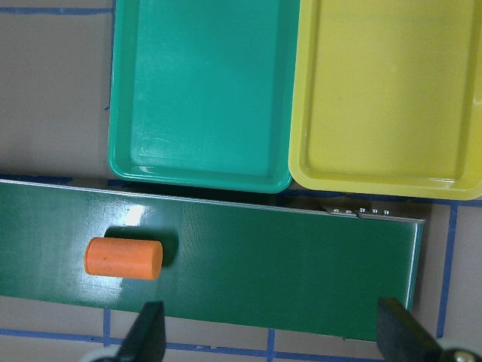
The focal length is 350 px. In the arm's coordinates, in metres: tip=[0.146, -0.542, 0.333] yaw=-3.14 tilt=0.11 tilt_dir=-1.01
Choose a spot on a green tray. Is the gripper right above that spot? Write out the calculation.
Green tray: pixel (203, 69)
Spot straight below the gripper: (266, 225)
Offset right in the picture: about -0.082 m
Offset up in the picture: about 0.207 m
Picture right, in the arm's axes = (cos(yaw), sin(yaw)) = (cos(-3.14), sin(-3.14)) = (-1.000, -0.002)
Picture up, in the arm's axes = (-sin(yaw), cos(yaw)) = (0.002, -1.000)
Move = offset right * picture right + offset up * picture up = -0.082 * (-1.000, -0.002) + 0.207 * (0.002, -1.000) = (0.082, -0.207) m
New position = tip + move = (0.146, -0.542) + (0.082, -0.207) = (0.228, -0.749) m
Distance to move = sqrt(0.082^2 + (-0.207)^2) = 0.223 m
Lined up (within 0.02 m)? 0.223 >= 0.02, so no
